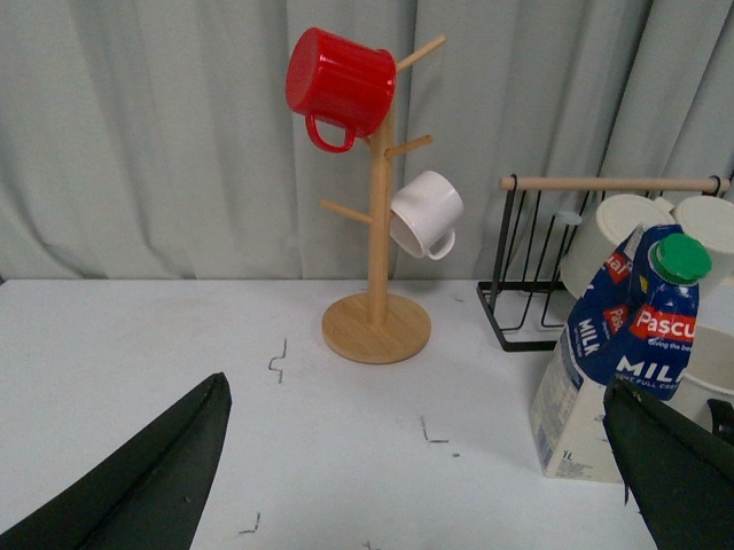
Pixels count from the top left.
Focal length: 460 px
> Looking at this photo, would you say the spot at (24,405) is nearer to the camera than the spot at (648,266)? (yes/no)
no
> What's the range from the camera to the spot at (296,172) in mm?
514
> Depth reading at the spot at (435,226) in mm?
471
> Please report the distance between the lens and the spot at (711,352). Give it in mm.
414
> Let me check the distance from the spot at (24,405) to the spot at (296,172). Give it in mm.
355
> Please verify whether the lens is less than 1000 mm from the spot at (422,250). (yes/no)
yes
